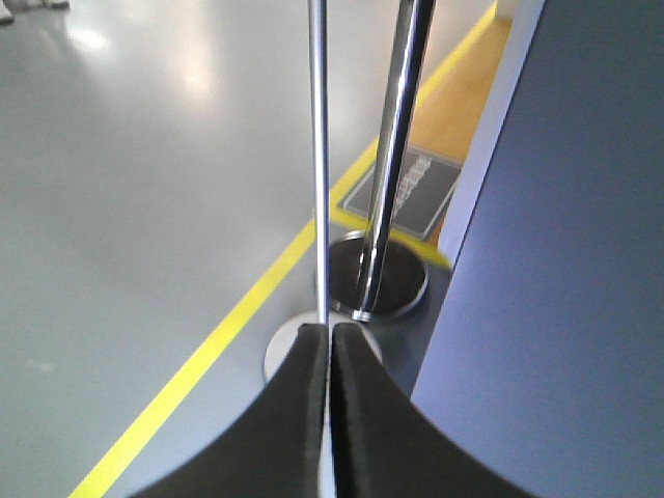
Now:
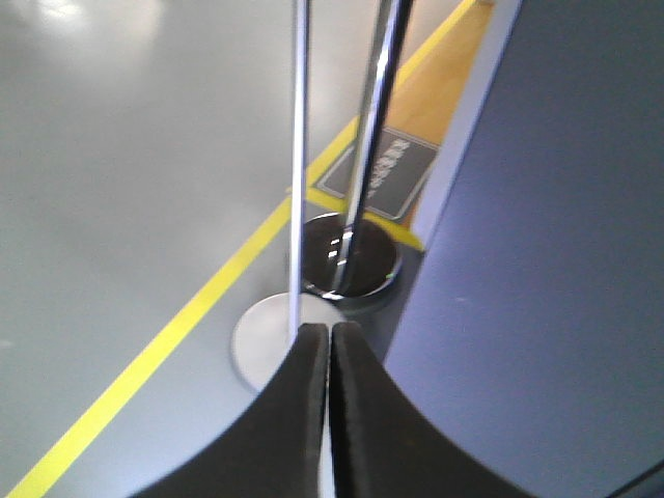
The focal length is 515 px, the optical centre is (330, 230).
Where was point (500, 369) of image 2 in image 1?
[529, 388]
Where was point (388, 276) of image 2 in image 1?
[416, 295]
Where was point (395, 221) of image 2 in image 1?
[421, 239]
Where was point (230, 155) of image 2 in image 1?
[257, 178]
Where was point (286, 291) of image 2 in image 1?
[315, 310]
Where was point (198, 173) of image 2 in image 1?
[227, 197]
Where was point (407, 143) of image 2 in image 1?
[430, 162]
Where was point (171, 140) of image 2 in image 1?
[201, 165]
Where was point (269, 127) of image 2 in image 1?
[294, 149]
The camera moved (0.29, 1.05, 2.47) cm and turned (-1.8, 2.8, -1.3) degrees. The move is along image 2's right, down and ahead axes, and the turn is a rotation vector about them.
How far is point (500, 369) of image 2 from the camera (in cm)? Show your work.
Same point in image 1: (529, 388)
Lens distortion: small
Corrected for the turn = (529, 388) rotated by (1.8, -2.8, 1.3) degrees = (496, 372)
Shift in x = 496 - 500 = -4 px, too small to triangulate
Depth by eye ≈ 65.3 cm
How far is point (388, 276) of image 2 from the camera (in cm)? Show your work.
Same point in image 1: (416, 295)
Lens distortion: small
Corrected for the turn = (416, 295) rotated by (1.8, -2.8, 1.3) degrees = (389, 280)
Shift in y = 280 - 276 = 4 px, too small to triangulate
Depth by eye ≈ 126.4 cm
